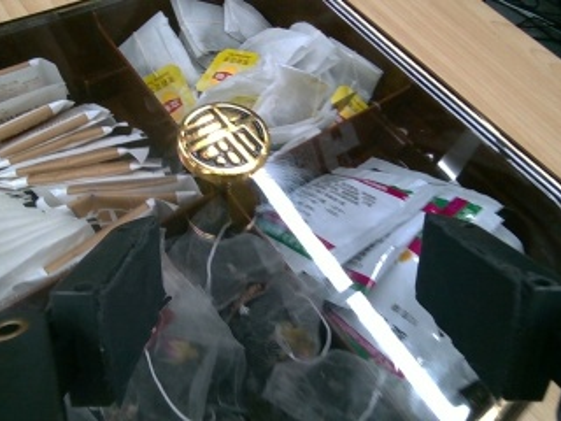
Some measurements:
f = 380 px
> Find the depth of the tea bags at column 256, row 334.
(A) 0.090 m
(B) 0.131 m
B
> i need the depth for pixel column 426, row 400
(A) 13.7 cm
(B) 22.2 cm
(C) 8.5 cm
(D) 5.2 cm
A
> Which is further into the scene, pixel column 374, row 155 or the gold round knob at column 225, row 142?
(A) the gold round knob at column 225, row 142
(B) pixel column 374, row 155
B
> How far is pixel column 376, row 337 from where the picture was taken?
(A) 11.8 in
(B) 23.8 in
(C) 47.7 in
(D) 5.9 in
D
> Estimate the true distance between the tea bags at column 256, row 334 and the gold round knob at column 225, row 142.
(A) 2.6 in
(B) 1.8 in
A
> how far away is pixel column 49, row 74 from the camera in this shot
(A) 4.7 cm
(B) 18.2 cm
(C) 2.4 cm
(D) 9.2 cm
B
